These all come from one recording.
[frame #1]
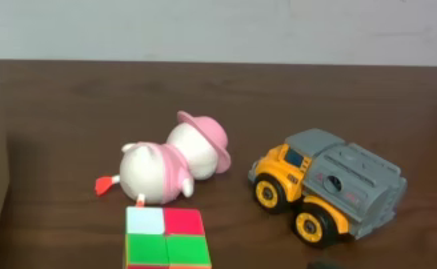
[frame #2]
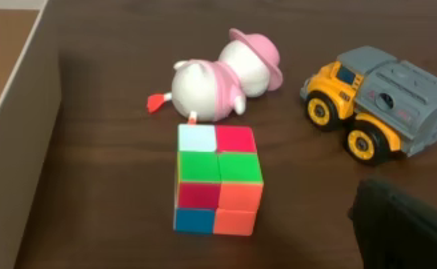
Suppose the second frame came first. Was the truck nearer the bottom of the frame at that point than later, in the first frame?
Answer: No.
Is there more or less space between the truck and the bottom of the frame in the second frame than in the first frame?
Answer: More.
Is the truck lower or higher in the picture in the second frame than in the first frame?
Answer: Higher.
